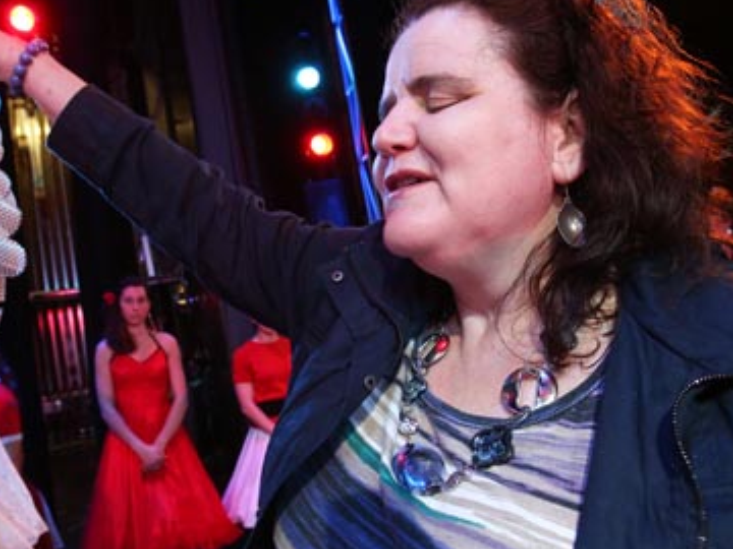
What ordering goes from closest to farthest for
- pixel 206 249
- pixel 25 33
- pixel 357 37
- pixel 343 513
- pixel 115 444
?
pixel 343 513, pixel 206 249, pixel 115 444, pixel 25 33, pixel 357 37

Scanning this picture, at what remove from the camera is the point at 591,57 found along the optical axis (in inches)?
45.4

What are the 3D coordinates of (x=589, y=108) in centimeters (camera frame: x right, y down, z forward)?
(38, -29, 114)

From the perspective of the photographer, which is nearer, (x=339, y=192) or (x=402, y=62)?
(x=402, y=62)

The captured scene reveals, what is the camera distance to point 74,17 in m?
5.60

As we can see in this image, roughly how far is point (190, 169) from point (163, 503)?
10.4 ft

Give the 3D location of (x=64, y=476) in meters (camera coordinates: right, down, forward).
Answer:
(-3.82, 2.56, 7.28)

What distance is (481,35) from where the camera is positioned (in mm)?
1098

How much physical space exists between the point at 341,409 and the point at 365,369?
90mm

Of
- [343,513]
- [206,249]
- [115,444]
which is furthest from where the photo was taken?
[115,444]

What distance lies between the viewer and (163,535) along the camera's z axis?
370cm

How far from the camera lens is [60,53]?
5.51 m

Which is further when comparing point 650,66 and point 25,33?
point 25,33

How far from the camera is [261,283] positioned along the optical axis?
4.41 ft

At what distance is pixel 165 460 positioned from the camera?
3.92 metres

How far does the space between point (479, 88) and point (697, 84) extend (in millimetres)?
522

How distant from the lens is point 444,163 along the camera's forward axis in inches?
40.9

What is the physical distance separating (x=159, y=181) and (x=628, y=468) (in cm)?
100

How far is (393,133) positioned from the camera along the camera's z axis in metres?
1.09

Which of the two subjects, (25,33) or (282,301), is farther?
(25,33)

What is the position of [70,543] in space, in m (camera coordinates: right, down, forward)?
(-2.94, 2.68, 5.71)

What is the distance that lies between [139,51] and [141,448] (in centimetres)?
453

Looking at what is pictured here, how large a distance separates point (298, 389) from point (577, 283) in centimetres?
53
